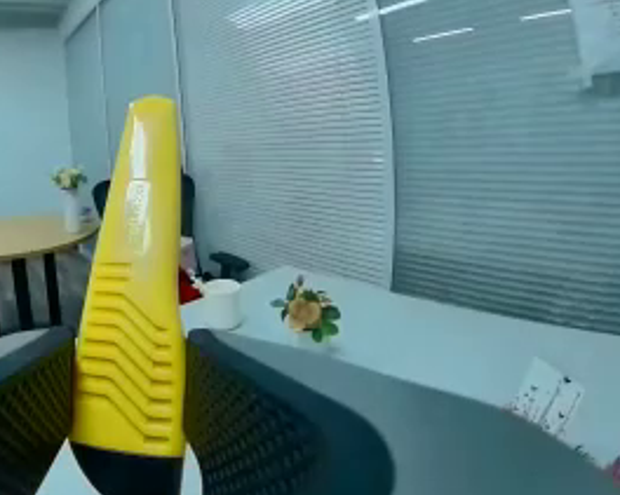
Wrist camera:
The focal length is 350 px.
How far is pixel (x=48, y=118) from where the picture was taken?
Options: 21.52 meters | 5.33 meters | 10.71 meters | 2.65 meters
-> 2.65 meters
What's the depth of pixel (x=341, y=247) in this frame?
Options: 1.29 meters | 0.67 meters
-> 1.29 meters
Camera-to-pixel (x=12, y=242) range?
Options: 1.24 meters | 0.62 meters
-> 1.24 meters
